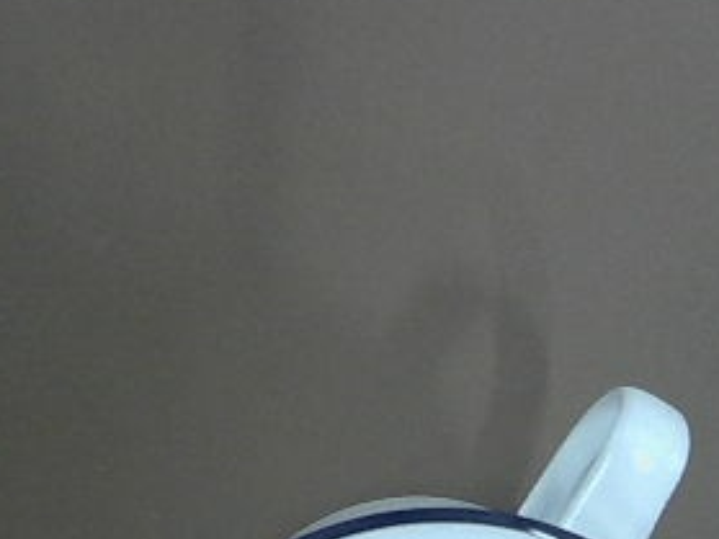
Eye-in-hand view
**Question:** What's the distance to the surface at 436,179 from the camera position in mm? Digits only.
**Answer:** 285

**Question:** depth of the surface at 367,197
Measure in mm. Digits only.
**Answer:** 285

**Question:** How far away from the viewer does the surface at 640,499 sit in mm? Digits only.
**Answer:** 208

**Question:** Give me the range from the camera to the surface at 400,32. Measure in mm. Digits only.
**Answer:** 288

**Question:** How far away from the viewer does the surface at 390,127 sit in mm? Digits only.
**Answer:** 286

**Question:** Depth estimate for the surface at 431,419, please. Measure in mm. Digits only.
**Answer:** 279

